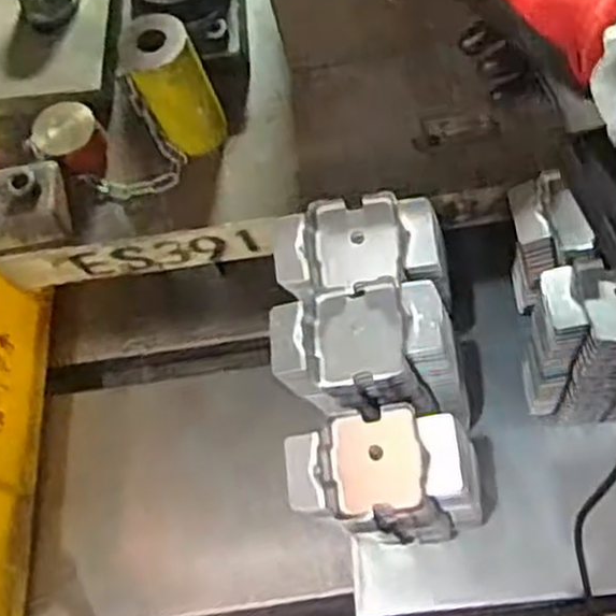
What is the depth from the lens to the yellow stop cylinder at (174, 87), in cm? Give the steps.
Edge pixels: (138, 15), (206, 157)
True size across the view ≈ 9.5 cm
Size in pixels = √((206 − 138)² + (157 − 15)²) = 157 px
Focal length ≈ 840 px
Depth = focal length × true size / size in pixels = 840 × 9.5 / 157 = 50.8 cm
